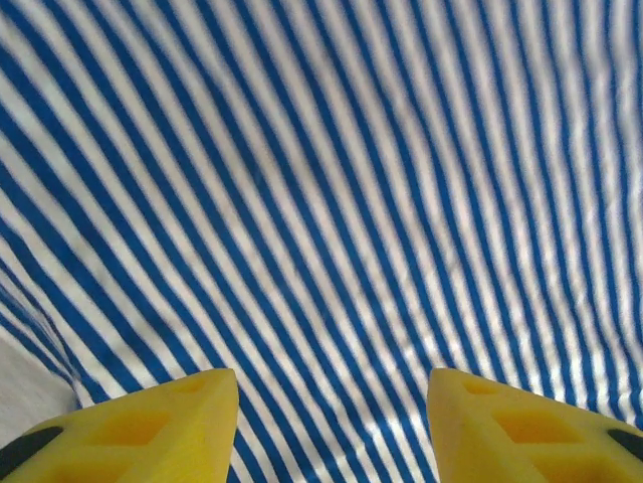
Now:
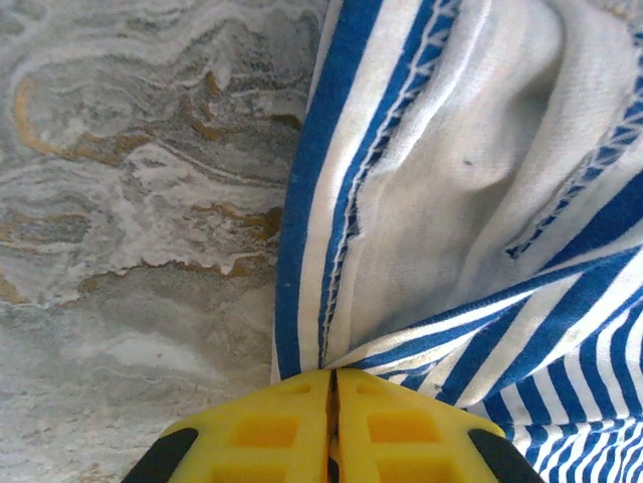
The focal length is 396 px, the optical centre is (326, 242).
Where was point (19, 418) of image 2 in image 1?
out of view
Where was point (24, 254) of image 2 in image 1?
out of view
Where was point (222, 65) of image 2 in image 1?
out of view
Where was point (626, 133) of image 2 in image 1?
out of view
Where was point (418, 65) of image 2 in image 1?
out of view
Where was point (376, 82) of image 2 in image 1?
out of view
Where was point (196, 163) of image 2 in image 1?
out of view
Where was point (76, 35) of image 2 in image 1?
out of view
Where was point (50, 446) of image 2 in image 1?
out of view
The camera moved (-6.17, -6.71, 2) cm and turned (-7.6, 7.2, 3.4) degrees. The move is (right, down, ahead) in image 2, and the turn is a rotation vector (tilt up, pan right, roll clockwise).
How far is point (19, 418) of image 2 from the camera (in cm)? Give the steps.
Same point in image 1: out of view, so can't triangulate
Depth by eye ≈ 7.7 cm
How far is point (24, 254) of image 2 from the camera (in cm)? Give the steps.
Same point in image 1: out of view, so can't triangulate
Depth by eye ≈ 6.3 cm
